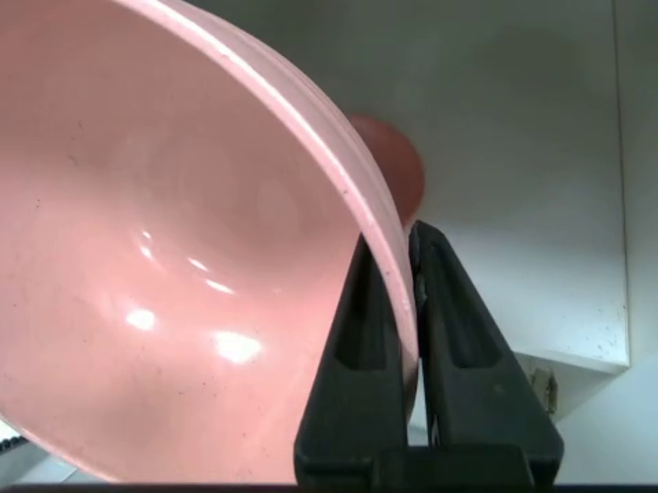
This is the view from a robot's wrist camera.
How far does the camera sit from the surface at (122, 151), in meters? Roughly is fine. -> Approx. 0.15 m.
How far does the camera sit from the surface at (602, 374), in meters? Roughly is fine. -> Approx. 0.25 m.
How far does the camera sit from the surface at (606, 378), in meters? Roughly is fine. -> Approx. 0.25 m.
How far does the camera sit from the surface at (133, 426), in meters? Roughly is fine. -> Approx. 0.15 m.
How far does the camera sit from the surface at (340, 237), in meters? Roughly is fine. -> Approx. 0.14 m.
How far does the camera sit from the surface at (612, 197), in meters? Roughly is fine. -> Approx. 0.29 m.
